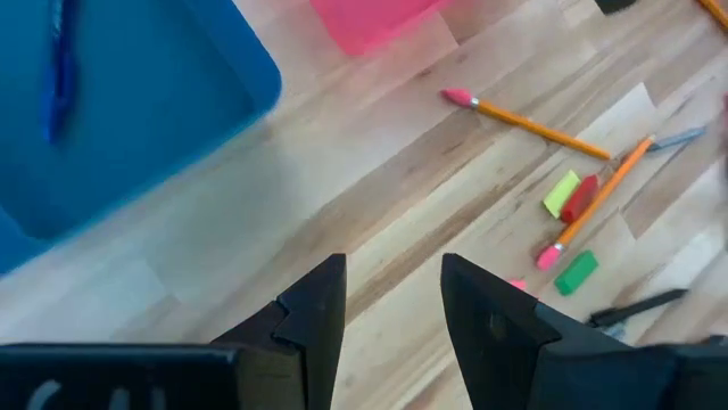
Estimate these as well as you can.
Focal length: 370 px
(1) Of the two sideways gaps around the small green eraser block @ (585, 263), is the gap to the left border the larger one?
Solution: Yes.
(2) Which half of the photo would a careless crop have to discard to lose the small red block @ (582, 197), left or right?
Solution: Right.
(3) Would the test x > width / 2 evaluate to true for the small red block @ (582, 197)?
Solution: Yes.
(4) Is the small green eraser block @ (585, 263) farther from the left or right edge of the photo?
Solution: Left.
